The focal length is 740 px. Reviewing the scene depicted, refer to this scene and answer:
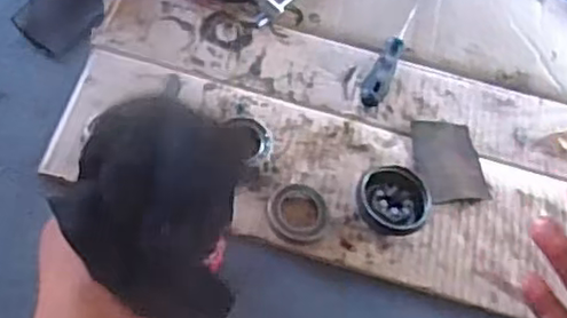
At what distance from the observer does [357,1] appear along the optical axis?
90.4 cm

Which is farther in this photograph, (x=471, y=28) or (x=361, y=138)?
(x=471, y=28)

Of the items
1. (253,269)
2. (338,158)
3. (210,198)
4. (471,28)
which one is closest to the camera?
(210,198)

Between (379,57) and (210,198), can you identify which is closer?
(210,198)

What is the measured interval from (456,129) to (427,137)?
0.038 meters

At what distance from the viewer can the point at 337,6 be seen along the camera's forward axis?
0.897 metres

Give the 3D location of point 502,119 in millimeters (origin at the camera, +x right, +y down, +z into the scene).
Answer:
(244, -46, 864)

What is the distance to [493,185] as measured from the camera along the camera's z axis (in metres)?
0.819

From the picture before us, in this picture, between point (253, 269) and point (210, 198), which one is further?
point (253, 269)

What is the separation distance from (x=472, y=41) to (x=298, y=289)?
0.380 metres

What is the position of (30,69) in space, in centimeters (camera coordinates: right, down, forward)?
(-28.3, -10.0, 79.8)

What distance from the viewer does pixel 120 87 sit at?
0.797m

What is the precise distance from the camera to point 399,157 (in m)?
0.814

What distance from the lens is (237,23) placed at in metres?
0.863

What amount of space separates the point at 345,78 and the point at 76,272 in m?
0.520

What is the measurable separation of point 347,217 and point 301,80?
0.563ft

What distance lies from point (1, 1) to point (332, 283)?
1.622 ft

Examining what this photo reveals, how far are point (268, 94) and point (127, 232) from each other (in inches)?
17.67

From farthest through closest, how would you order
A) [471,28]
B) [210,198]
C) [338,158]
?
[471,28] → [338,158] → [210,198]

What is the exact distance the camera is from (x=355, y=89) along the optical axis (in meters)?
0.846

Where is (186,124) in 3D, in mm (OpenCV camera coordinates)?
(-58, -21, 438)

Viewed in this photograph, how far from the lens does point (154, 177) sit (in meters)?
0.411

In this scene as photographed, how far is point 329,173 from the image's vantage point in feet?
2.611
